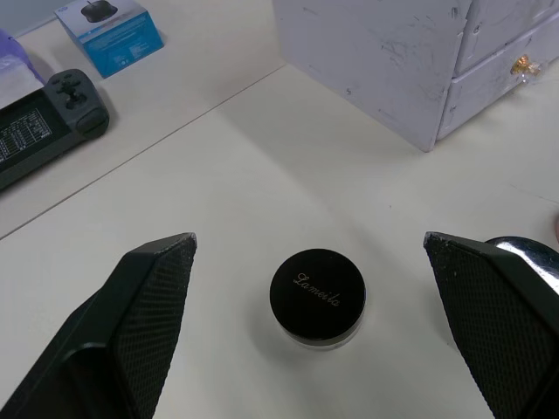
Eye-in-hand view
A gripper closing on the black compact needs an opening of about 0.052 m.
